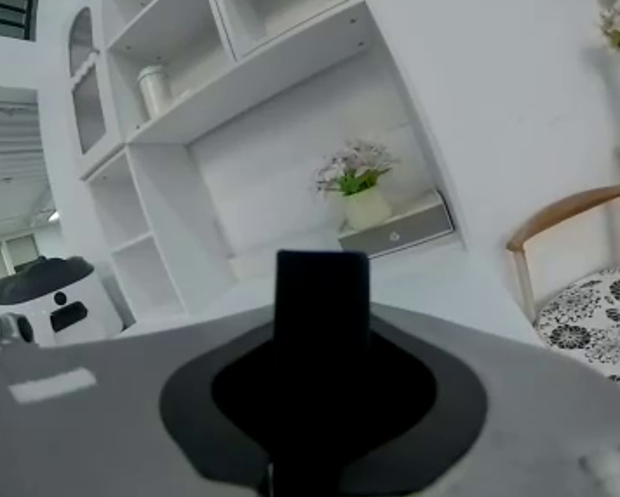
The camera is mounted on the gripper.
**is the spot at (269, 117) behind the spot at (410, 112) depth-wise**
Yes.

**Say how far the spot at (269, 117) is from the spot at (363, 171).**
Approx. 14.8 in.

**In this picture, how far from the camera is the spot at (143, 74)?**
Approx. 22.2 in.

**Find the real distance, not the image one, between the spot at (441, 32) and the spot at (218, 20).**
Approx. 21.5 in.

**Looking at this photo, what's the depth of the spot at (441, 32)?**
Approx. 17.9 in.

